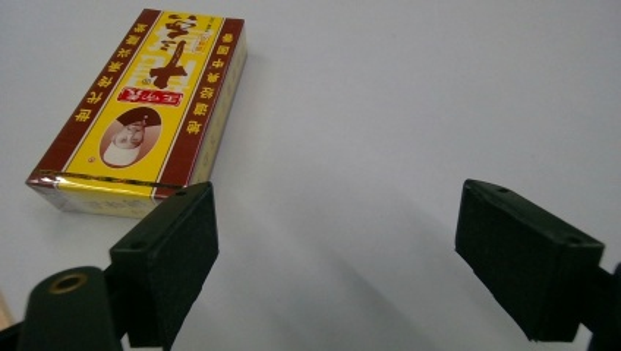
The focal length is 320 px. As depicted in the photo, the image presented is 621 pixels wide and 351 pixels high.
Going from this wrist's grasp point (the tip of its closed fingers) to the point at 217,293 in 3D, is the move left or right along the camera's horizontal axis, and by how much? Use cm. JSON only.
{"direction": "left", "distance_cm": 4.5}

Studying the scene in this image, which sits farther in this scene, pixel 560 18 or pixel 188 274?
pixel 560 18

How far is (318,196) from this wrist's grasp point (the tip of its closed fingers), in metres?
0.042

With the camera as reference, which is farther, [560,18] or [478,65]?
[560,18]

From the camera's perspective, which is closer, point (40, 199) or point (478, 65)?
point (40, 199)

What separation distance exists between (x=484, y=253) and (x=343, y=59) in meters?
0.165

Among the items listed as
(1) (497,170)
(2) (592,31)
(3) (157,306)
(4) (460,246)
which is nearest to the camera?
(3) (157,306)

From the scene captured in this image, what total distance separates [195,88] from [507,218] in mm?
140

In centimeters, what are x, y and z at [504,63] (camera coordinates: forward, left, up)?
(22.9, -14.2, 8.2)

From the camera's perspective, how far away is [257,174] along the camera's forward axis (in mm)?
158

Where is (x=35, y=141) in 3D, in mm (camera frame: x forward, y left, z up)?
(157, 136, 18)

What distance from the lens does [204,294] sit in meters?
0.125

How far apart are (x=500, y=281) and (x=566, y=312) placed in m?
0.015

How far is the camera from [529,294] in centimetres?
7.1

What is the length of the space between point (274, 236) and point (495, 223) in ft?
0.291

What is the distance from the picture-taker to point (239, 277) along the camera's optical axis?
130 millimetres

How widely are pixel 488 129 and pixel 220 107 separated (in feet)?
0.513

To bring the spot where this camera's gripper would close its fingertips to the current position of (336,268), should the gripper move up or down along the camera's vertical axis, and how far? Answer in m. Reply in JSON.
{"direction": "down", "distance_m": 0.031}

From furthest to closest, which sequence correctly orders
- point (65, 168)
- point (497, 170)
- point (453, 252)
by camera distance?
point (497, 170) > point (453, 252) > point (65, 168)

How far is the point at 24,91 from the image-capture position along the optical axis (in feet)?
0.568

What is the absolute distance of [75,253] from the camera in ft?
0.425

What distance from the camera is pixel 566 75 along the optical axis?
0.752 feet

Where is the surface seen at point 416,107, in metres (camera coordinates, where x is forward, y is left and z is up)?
(0.195, -0.066, 0.042)

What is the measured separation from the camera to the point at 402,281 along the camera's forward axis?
13.6 centimetres

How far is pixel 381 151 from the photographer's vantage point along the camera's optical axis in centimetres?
17.4

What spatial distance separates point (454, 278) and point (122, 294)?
0.128 metres

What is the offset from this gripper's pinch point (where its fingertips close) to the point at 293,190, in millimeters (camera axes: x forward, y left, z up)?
(43, 17, 1)
